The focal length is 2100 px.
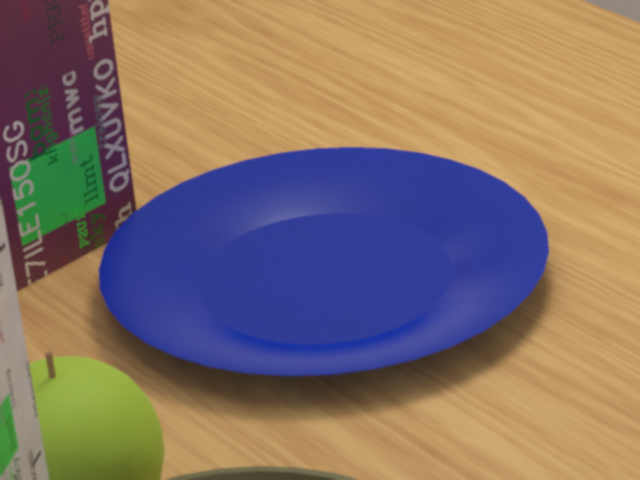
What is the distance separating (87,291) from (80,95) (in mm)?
86

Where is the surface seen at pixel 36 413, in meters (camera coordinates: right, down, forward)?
(-0.094, 0.058, 0.701)

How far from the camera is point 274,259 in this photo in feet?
3.05

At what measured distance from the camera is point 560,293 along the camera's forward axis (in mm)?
894

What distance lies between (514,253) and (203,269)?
0.14 m

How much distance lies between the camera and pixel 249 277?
36.11 inches

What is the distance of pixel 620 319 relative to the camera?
34.35 inches

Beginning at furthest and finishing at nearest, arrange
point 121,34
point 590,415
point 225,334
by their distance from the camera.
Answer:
1. point 121,34
2. point 225,334
3. point 590,415

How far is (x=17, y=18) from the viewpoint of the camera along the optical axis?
882 millimetres

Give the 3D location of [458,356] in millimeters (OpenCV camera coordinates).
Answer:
(56, 47, 858)

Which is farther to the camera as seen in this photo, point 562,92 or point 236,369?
point 562,92

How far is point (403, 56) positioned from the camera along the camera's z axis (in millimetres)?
1113

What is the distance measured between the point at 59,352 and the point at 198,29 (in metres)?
0.33

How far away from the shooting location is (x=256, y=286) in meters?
0.91

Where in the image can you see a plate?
[323, 261]

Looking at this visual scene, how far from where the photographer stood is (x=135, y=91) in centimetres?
110.0

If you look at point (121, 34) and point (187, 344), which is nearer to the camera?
point (187, 344)

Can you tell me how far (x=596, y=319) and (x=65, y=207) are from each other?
0.789 ft
